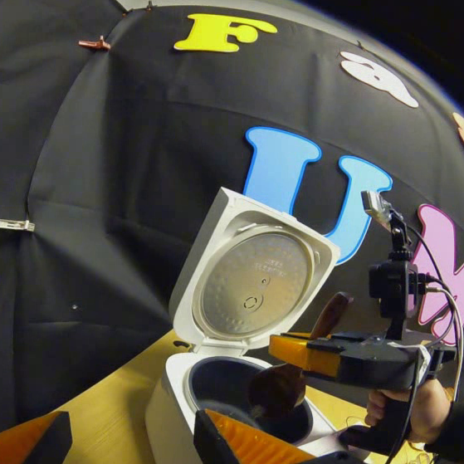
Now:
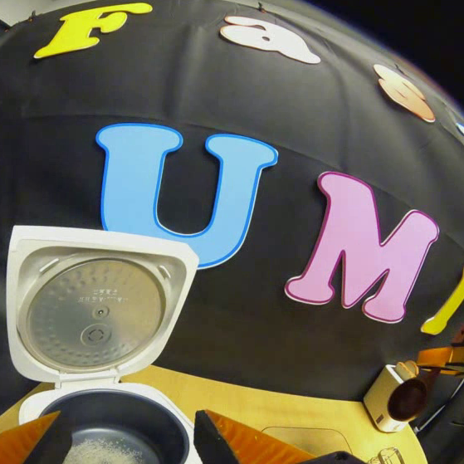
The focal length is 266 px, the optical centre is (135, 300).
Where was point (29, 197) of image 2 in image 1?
[165, 174]
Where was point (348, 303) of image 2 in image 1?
[422, 320]
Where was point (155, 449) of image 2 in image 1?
[265, 423]
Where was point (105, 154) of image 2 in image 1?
[253, 151]
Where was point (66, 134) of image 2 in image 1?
[216, 125]
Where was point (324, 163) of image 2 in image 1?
[422, 195]
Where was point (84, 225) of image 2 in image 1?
hidden
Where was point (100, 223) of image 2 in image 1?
hidden
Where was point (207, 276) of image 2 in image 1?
hidden
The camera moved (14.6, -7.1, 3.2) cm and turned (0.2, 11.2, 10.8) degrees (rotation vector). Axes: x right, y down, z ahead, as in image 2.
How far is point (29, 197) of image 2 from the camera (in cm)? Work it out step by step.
Match in image 1: (165, 174)
Lens distortion: too large to triangulate
Depth by eye ~ 52.7 cm
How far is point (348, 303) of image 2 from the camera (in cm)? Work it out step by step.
Match in image 1: (422, 320)
Lens distortion: too large to triangulate
Depth by eye ~ 44.9 cm
